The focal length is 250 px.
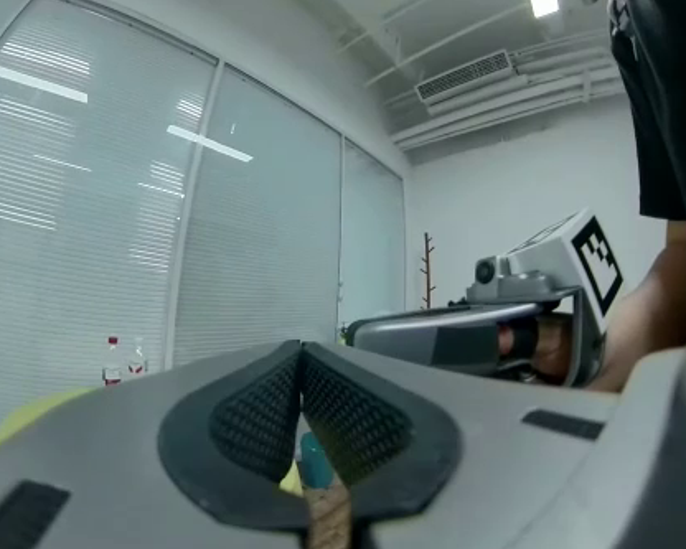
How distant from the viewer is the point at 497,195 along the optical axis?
7.441 feet

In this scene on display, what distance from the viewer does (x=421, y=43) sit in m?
1.82

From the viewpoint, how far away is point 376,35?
5.439ft

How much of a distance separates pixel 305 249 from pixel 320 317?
0.45m

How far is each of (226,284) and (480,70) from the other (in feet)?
8.62

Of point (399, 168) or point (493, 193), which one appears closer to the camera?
point (493, 193)

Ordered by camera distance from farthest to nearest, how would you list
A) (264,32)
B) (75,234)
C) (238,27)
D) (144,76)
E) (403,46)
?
(403,46) > (264,32) > (238,27) > (144,76) > (75,234)

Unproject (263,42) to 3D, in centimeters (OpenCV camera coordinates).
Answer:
(-50.0, -158.5, 117.9)

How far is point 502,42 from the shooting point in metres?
1.67

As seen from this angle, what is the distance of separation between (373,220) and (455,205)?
1011 mm

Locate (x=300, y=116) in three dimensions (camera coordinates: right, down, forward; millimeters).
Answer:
(-265, -1088, 1472)

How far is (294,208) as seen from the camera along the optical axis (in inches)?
56.45

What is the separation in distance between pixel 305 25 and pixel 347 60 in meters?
0.57

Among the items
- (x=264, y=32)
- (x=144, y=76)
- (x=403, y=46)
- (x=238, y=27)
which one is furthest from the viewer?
(x=403, y=46)

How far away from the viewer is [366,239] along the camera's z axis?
2028 millimetres

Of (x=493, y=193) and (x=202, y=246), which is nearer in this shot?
(x=202, y=246)

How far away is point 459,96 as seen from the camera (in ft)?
6.48

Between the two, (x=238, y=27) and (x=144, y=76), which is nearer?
(x=144, y=76)

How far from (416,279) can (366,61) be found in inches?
94.74

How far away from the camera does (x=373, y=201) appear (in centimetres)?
213.5

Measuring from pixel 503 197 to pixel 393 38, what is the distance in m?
1.88

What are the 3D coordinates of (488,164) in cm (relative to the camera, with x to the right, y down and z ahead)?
(157.0, -107.4, 231.5)

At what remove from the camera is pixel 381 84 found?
236.1 centimetres
